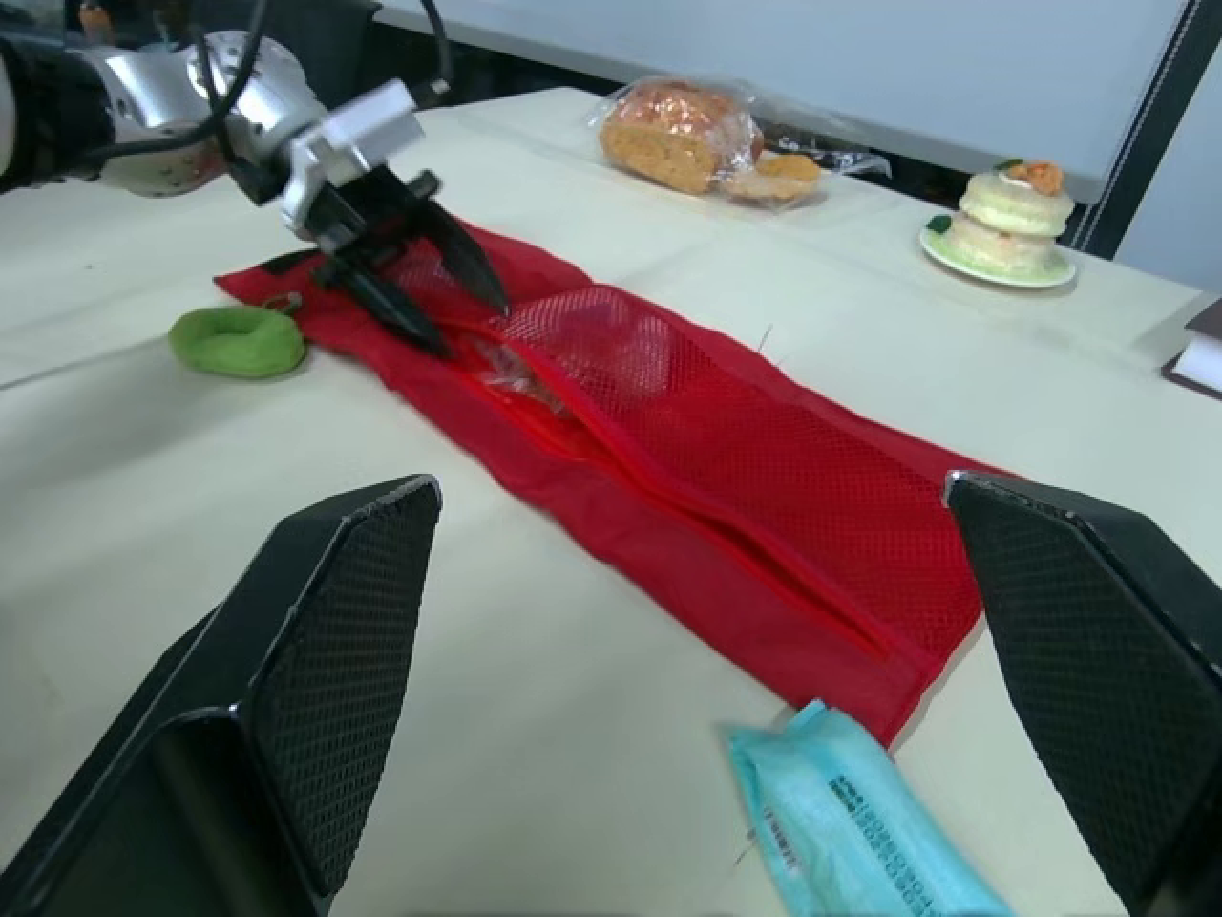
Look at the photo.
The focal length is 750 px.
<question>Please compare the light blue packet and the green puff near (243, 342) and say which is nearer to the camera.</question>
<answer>The light blue packet.</answer>
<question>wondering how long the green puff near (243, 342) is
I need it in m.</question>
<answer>0.070 m.</answer>
